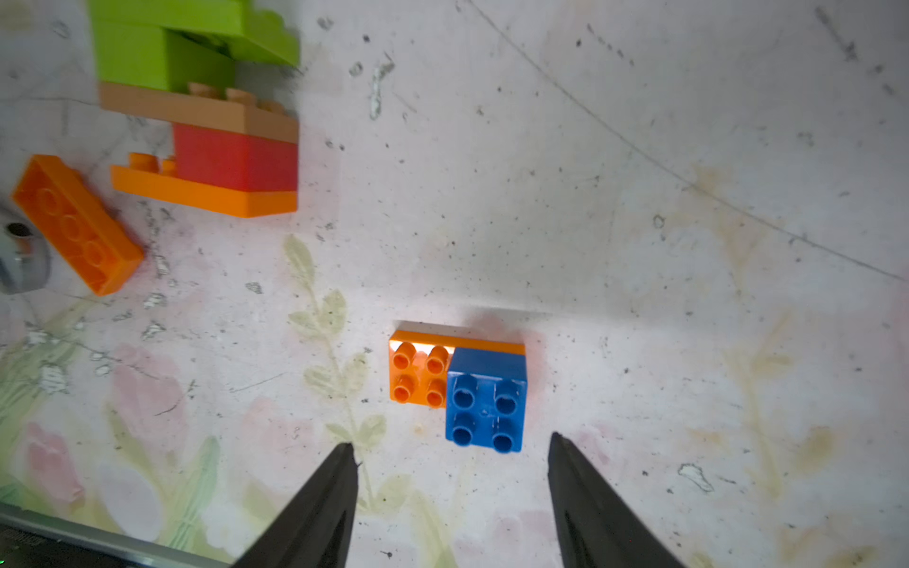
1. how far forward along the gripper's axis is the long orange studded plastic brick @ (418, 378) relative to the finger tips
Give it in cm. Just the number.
5.4
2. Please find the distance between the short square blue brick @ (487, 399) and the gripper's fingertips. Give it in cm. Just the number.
3.5
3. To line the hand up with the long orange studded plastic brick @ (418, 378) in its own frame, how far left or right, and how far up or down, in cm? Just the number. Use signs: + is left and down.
+1.6, +2.0
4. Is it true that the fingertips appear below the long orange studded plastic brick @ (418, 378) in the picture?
yes
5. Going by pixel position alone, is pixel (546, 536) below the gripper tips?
yes
